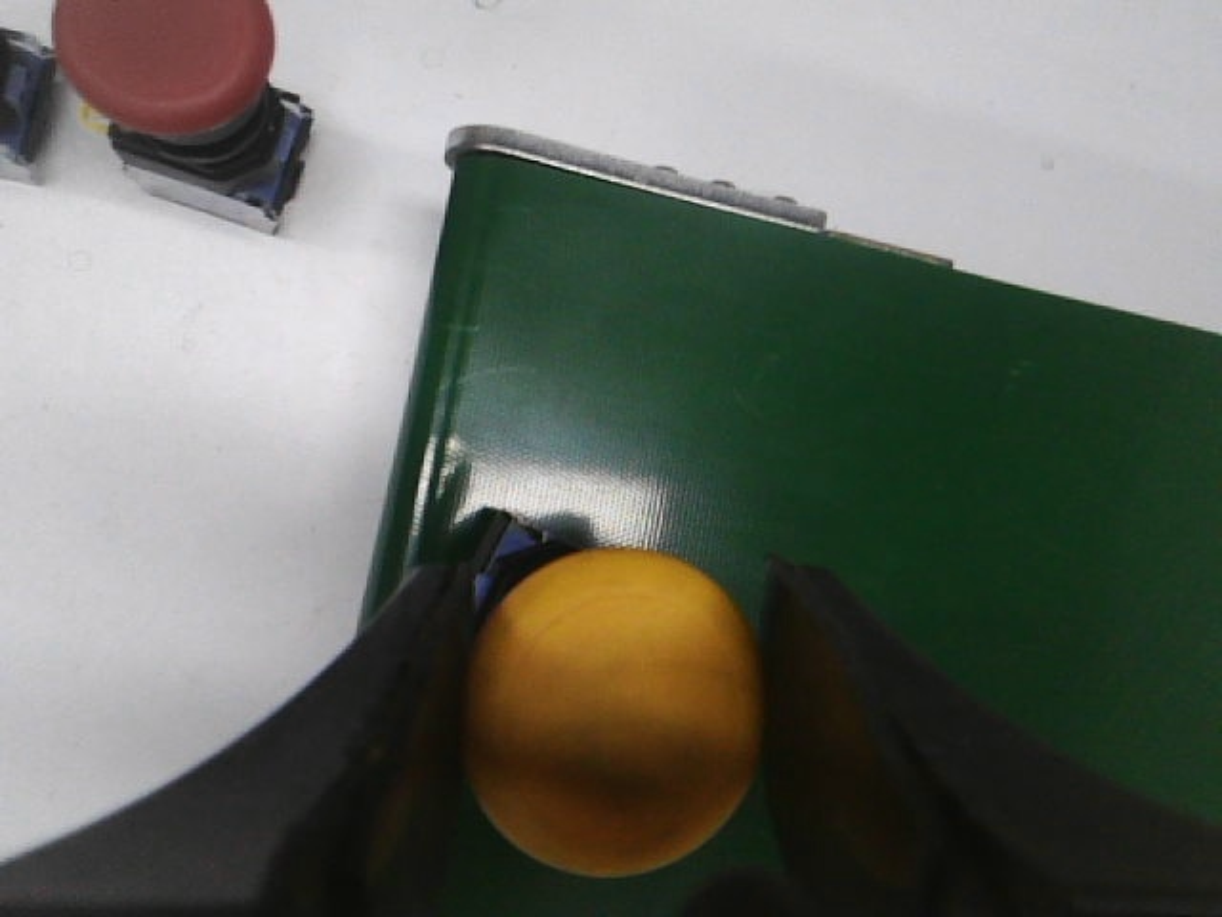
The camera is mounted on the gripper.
A grasp on the large yellow button at <617, 686> requires a jaw opening of about 3.7 centimeters.
From the viewpoint of this photo, the large yellow button at <617, 686> is 11.3 centimeters away.
The red button at <172, 67> sits 17.1 centimeters from the camera.
